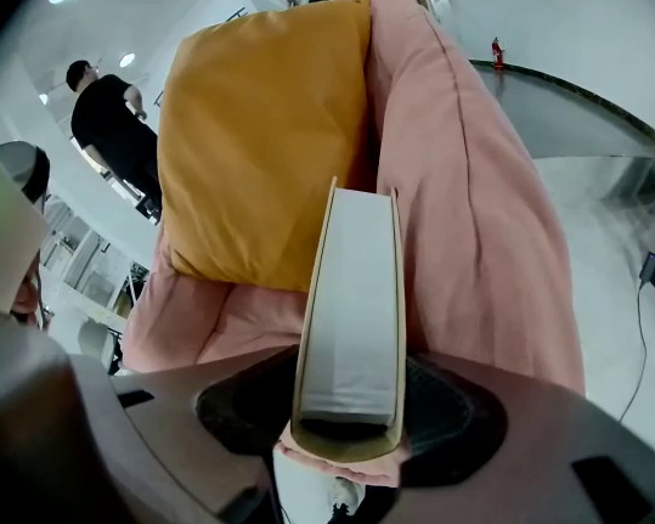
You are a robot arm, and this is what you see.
Say the depth of the book at (351, 303). [m] Number only.
0.093
Say the depth of the point at (215, 240). [m] Number only.
0.272
Say the depth of the yellow pillow at (263, 130). [m] Number only.
0.200
